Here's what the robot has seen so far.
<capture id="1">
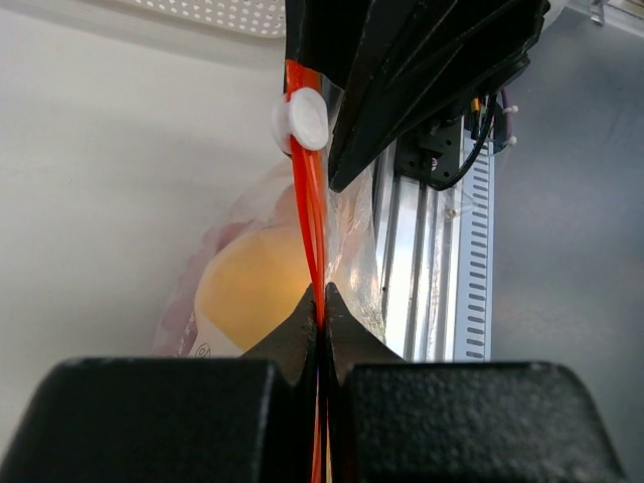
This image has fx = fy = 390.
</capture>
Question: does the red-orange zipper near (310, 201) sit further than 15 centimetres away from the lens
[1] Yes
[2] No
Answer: 2

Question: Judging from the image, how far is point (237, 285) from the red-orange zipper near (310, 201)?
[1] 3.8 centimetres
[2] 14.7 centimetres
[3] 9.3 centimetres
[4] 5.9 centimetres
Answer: 3

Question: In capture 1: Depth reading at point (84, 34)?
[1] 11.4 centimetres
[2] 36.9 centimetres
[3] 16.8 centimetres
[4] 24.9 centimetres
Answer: 2

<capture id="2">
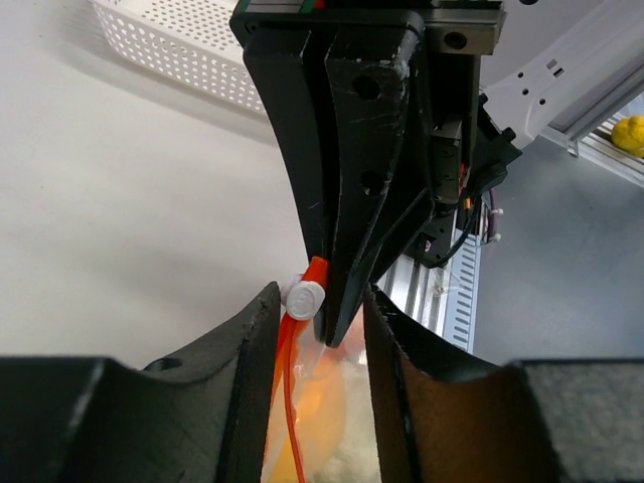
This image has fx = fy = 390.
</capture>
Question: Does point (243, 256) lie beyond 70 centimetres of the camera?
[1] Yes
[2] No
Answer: 2

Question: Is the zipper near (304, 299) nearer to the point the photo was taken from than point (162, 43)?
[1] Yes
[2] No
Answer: 1

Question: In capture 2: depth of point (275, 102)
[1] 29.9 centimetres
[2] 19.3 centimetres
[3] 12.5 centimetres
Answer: 3

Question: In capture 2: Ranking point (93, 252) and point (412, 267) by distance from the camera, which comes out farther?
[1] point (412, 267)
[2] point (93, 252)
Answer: 1

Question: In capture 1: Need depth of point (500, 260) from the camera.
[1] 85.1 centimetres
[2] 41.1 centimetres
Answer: 2

